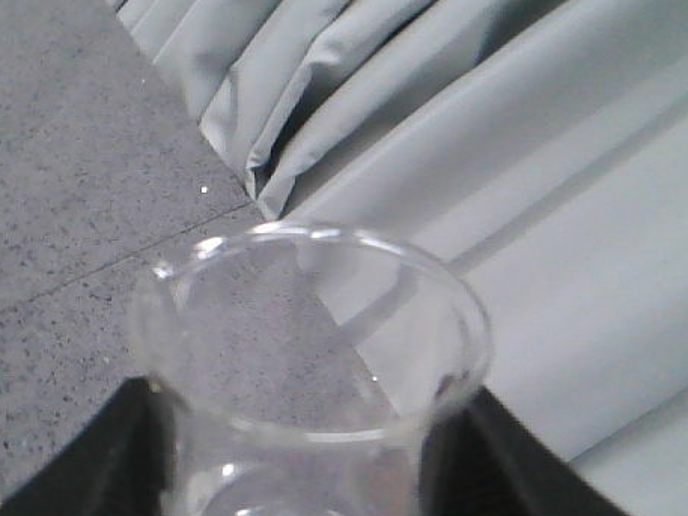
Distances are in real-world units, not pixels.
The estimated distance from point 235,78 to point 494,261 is 259mm.
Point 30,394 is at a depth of 368mm.
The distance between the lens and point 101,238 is 466mm.
